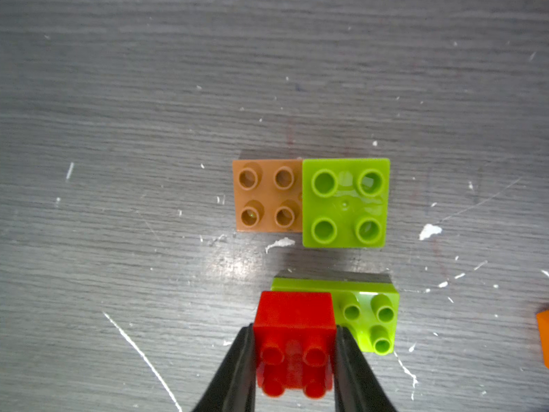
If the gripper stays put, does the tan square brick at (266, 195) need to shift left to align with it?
No
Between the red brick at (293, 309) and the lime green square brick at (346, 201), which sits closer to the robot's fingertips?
The red brick
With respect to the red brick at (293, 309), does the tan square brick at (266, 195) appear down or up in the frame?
Up
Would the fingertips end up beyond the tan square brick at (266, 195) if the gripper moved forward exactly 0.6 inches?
No
